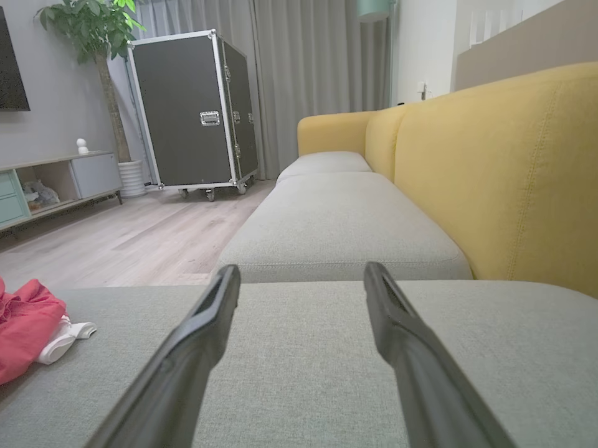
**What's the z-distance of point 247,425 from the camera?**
0.7 feet.

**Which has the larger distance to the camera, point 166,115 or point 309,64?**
Point 309,64.

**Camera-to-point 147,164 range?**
12.3 feet.

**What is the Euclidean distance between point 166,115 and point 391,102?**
7.2 feet.

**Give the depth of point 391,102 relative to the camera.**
10.8 feet.

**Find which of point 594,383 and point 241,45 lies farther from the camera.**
Point 241,45.

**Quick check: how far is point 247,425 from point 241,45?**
12.4 feet.

